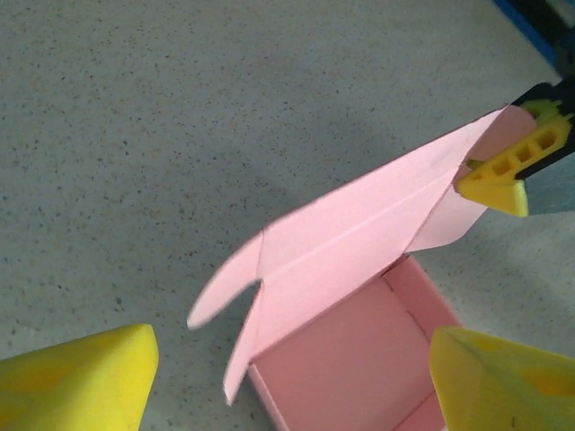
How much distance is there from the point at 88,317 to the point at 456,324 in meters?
0.283

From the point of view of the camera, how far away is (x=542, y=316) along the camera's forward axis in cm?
34.3

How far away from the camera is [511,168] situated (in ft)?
0.631

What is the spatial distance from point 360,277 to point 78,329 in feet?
0.667

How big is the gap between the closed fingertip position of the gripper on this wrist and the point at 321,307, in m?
0.180

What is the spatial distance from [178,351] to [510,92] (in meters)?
0.558

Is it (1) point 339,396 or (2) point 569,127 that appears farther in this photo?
(1) point 339,396

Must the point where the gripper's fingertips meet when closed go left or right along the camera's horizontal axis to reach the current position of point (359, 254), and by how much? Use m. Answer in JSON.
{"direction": "right", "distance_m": 0.043}

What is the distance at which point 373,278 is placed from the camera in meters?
0.308

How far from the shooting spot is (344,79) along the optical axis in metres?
0.427

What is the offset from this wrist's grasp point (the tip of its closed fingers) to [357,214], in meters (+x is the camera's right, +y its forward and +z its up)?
(0.031, 0.070, 0.035)

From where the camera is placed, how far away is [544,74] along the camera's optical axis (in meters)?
0.561

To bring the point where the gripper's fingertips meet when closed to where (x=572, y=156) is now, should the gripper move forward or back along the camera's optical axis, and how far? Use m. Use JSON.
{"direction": "forward", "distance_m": 0.077}

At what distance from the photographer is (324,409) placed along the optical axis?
0.834 ft

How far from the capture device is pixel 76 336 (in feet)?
0.774

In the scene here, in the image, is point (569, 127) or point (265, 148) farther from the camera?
point (265, 148)

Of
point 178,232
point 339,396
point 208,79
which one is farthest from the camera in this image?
point 208,79

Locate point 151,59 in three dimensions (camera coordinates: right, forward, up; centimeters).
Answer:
(-14.2, 36.2, 16.2)

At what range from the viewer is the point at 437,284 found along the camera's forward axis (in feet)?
1.077

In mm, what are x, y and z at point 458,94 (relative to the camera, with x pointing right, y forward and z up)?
(234, 474, 164)

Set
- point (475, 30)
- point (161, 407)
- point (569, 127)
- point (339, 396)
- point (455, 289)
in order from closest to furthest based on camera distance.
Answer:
1. point (569, 127)
2. point (161, 407)
3. point (339, 396)
4. point (455, 289)
5. point (475, 30)

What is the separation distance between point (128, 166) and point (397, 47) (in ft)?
1.303

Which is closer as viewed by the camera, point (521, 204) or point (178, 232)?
point (521, 204)

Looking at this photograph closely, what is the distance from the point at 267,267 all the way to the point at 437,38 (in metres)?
0.532

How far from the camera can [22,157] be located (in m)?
0.282

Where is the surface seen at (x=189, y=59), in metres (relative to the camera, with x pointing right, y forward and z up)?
(-0.106, 0.376, 0.168)

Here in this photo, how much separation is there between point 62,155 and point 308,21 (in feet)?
1.129
